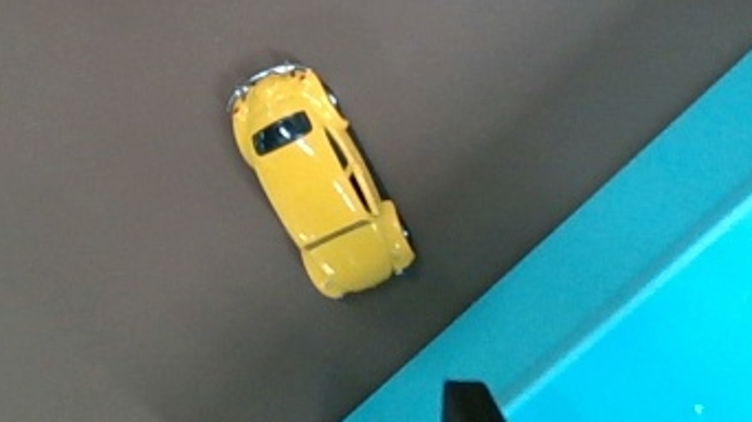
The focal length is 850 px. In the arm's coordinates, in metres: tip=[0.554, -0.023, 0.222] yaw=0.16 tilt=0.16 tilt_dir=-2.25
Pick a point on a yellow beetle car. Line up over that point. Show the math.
Yellow beetle car: at (317, 185)
Going straight down, the gripper lands at: (282, 126)
Error right in the image ≈ 0.015 m
Error up in the image ≈ -0.024 m
Image right, in the arm's axes = (cos(yaw), sin(yaw)) = (cos(0.16), sin(0.16)) = (0.987, 0.159)
Image up, in the arm's axes = (-sin(yaw), cos(yaw)) = (-0.159, 0.987)
Move = error right * image right + error up * image up = 0.015 * (0.987, 0.159) + (-0.024) * (-0.159, 0.987) = (0.019, -0.021) m
Goal = tip + move = (0.554, -0.023) + (0.019, -0.021) = (0.573, -0.044) m
Distance to move = sqrt(0.019^2 + (-0.021)^2) = 0.028 m
Lined up before the move (within 0.02 m)? 0.028 >= 0.02, so no
